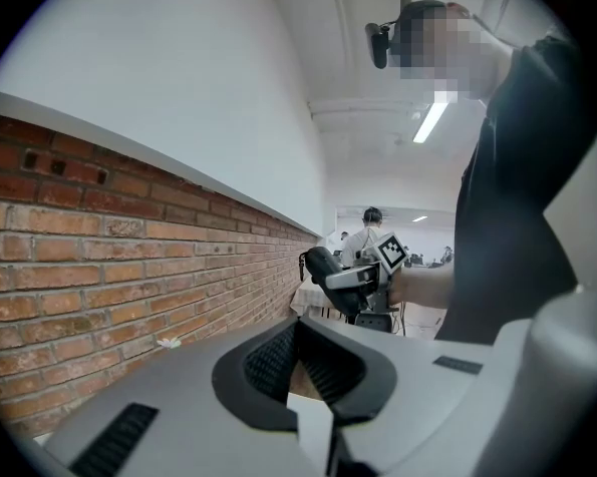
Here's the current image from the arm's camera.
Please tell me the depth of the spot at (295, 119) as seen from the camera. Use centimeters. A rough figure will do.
I'd estimate 105 cm.

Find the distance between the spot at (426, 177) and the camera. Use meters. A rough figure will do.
2.52 m.

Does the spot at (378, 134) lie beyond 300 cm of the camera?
no

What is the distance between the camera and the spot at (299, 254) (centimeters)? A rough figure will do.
191 cm from the camera.

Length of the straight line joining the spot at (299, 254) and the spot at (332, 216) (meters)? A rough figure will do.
About 1.52 m apart.

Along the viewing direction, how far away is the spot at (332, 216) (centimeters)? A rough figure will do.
Close to 310 cm.

